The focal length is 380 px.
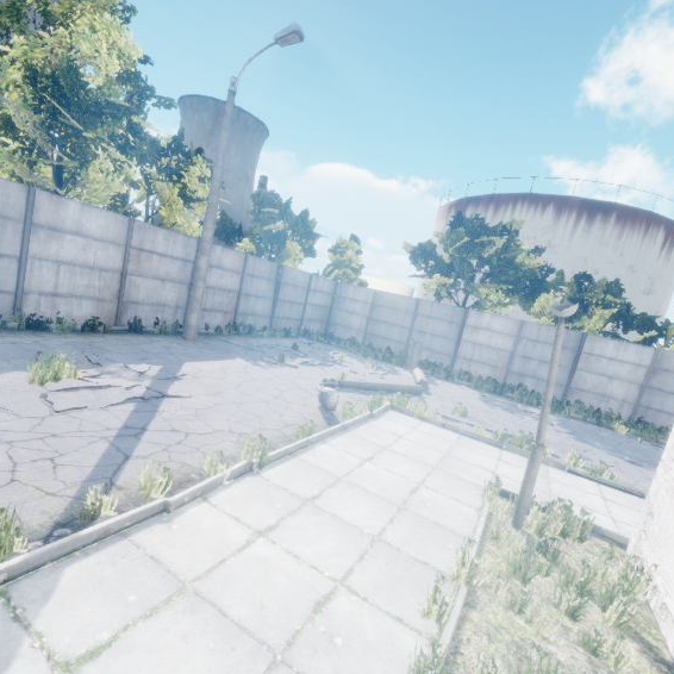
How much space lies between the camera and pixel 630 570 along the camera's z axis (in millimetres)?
4635

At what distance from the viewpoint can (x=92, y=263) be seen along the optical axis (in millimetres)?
11845

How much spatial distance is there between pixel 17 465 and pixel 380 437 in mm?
6105

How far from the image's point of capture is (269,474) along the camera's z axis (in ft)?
17.9

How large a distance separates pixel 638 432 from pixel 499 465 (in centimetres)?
1080

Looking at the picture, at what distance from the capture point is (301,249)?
2704 centimetres

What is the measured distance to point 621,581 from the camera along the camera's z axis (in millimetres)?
4244

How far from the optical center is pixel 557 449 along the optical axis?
34.4ft

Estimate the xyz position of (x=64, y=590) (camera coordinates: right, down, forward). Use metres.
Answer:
(-2.16, 2.01, 2.89)

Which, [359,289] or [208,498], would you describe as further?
[359,289]

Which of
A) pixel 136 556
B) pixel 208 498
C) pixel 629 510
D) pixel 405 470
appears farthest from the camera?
pixel 629 510

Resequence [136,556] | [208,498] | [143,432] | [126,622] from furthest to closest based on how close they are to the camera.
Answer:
[143,432]
[208,498]
[136,556]
[126,622]

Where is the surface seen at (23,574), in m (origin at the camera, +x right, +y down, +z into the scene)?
(-2.53, 1.92, 2.93)

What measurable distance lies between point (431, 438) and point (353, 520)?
4.60 metres

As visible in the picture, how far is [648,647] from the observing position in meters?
3.79

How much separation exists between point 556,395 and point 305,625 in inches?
810

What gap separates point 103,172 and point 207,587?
14.2 meters

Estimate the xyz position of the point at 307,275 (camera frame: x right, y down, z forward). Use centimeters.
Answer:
(-174, -357, 2265)

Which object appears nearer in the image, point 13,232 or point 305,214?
point 13,232

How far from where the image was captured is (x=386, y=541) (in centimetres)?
453

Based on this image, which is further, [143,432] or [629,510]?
[629,510]

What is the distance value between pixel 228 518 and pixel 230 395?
4.60 m

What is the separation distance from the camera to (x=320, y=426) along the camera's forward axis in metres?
7.98
